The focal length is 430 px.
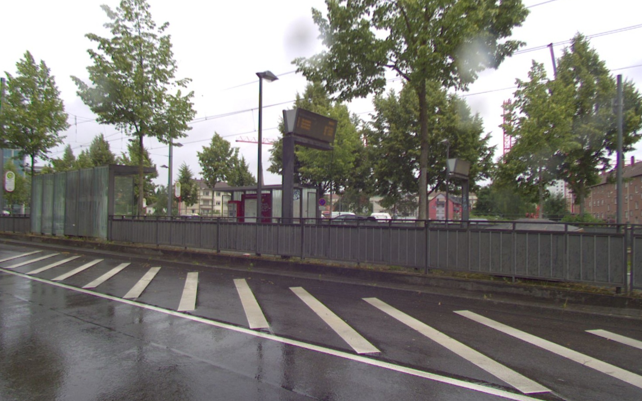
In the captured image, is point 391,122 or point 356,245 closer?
point 356,245

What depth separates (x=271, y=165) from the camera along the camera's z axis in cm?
3938

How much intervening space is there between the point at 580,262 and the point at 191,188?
4832 centimetres

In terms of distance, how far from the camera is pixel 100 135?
62.6m

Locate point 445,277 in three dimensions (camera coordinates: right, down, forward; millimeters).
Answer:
(2111, 1276, 7591)

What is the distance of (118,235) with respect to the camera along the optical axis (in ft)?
46.8

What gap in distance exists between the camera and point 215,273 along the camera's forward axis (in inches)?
399

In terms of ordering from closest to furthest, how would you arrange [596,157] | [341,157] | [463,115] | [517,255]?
[517,255]
[341,157]
[596,157]
[463,115]

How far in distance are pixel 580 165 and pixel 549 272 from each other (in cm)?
2504

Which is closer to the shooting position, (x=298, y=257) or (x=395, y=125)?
(x=298, y=257)

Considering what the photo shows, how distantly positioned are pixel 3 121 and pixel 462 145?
26.0 meters

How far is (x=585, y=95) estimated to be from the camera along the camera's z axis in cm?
2574

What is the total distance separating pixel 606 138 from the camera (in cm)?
2584

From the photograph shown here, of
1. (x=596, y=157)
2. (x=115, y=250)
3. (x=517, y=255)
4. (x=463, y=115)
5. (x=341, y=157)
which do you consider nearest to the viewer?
(x=517, y=255)

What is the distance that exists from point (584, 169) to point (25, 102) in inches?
1233

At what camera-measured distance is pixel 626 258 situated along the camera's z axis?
6.26m

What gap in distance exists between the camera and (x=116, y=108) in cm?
1314

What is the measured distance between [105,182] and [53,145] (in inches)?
269

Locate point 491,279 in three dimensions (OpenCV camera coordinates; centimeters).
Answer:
(274, 124, 725)

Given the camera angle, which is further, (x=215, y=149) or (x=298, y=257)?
(x=215, y=149)

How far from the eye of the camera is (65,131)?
21.3m

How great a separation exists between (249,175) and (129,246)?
103ft

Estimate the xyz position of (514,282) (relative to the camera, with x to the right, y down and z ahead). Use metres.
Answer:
(3.00, 1.25, 7.03)
